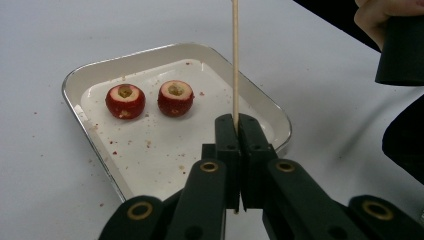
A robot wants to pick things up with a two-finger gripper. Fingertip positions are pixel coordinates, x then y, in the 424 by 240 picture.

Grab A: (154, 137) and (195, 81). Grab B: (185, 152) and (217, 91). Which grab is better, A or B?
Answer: A

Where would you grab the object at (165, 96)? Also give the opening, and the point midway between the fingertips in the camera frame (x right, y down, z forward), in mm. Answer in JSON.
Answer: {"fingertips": [[160, 136], [188, 80]], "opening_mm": 71, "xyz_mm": [-32, -13, 189]}

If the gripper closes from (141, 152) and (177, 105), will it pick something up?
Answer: No

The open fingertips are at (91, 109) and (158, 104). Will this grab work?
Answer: No

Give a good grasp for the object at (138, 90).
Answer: [[107, 135], [141, 84]]

